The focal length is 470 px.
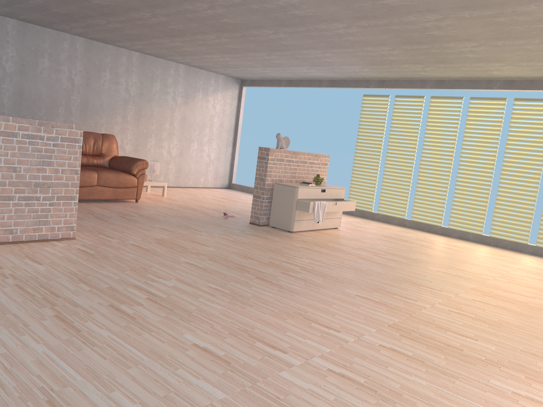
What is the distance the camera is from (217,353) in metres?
2.41

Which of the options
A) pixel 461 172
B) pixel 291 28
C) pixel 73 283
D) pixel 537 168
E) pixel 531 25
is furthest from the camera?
pixel 461 172

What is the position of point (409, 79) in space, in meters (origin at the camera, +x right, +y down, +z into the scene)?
(2.31, -2.08, 7.85)

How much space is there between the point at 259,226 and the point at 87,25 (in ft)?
12.5

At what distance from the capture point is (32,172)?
13.1ft

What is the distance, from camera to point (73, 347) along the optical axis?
7.46ft

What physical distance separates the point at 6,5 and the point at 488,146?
23.1 feet

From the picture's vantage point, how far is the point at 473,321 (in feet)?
11.2

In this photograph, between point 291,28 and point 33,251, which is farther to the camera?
point 291,28

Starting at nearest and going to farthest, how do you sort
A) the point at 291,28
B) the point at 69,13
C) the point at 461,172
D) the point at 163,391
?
the point at 163,391 < the point at 291,28 < the point at 69,13 < the point at 461,172

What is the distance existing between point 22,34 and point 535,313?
24.8 feet

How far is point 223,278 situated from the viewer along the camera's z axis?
12.2ft

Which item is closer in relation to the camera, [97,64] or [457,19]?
[457,19]

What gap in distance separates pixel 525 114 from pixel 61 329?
22.2 ft

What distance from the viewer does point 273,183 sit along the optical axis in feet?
20.9

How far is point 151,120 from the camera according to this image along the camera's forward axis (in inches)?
355

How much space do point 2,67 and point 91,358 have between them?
632 centimetres

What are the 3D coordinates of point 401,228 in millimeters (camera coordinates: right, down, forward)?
(2165, 412, 7853)

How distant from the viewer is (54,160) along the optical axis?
4.11 m

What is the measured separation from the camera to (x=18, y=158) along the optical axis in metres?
3.89

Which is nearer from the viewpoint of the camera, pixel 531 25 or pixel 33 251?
pixel 33 251

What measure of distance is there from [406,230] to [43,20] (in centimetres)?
636

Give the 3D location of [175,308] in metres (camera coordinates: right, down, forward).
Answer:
(-0.60, 0.66, 2.95)
